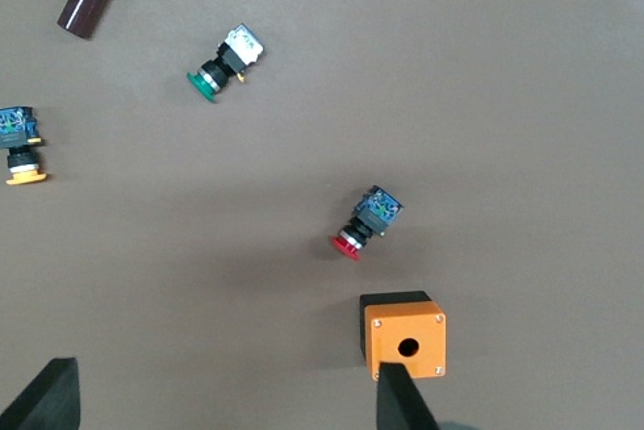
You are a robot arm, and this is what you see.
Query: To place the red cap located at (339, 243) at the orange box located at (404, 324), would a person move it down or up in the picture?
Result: down
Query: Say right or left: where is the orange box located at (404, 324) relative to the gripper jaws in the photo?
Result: right
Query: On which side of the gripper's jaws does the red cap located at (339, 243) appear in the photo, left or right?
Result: right
